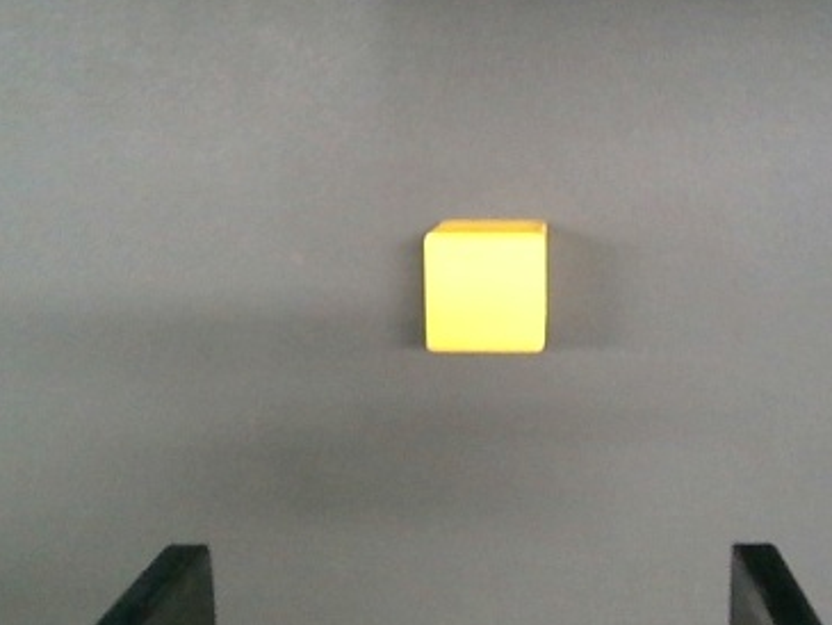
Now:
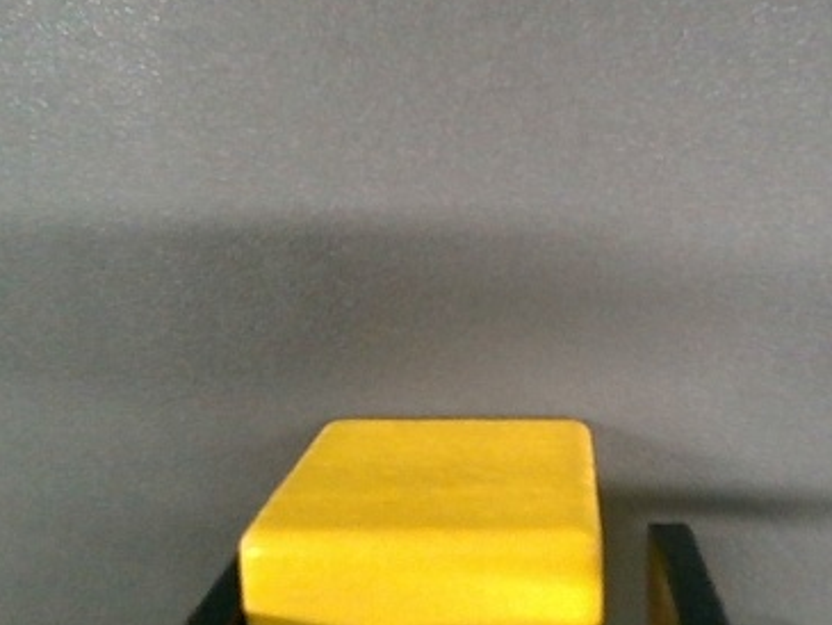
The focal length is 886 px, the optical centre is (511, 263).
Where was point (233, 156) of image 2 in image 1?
[398, 119]
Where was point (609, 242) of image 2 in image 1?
[545, 150]
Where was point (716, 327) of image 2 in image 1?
[588, 183]
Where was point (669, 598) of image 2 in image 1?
on the gripper
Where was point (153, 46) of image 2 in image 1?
[367, 77]
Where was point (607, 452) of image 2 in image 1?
[546, 235]
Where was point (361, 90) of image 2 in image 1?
[448, 92]
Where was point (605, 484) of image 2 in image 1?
[546, 249]
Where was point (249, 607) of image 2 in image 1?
[422, 258]
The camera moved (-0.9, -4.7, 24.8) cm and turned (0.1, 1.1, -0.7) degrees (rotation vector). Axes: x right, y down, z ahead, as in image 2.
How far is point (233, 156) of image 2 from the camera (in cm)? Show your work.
Same point in image 1: (398, 119)
Lens distortion: small
Without the rotation = (398, 119) rotated by (-0.1, -1.1, 0.7) degrees = (382, 119)
Disparity in x = 382 − 233 = 149 px
Pixels from centre = 382 − 511 = -129 px
Depth = (focal length × move right − pixels from centre × move ahead) ÷ disparity = (886 × (-0.9) − (-129) × 24.8) ÷ 149 = (-797.4 − (-3199.2)) ÷ 149 = 2401.8 ÷ 149 = 16.1 cm
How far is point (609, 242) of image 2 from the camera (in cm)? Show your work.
Same point in image 1: (545, 150)
Lens distortion: small
Without the rotation = (545, 150) rotated by (-0.1, -1.1, 0.7) degrees = (529, 152)
Disparity in y = 152 − 242 = -90 px
Pixels from centre = 152 − 263 = -111 px
Depth = (focal length × move down − pixels from centre × move ahead) ÷ disparity = (886 × (-4.7) − (-111) × 24.8) ÷ (-90) = (-4164.2 − (-2752.8)) ÷ (-90) = -1411.4 ÷ (-90) = 15.7 cm
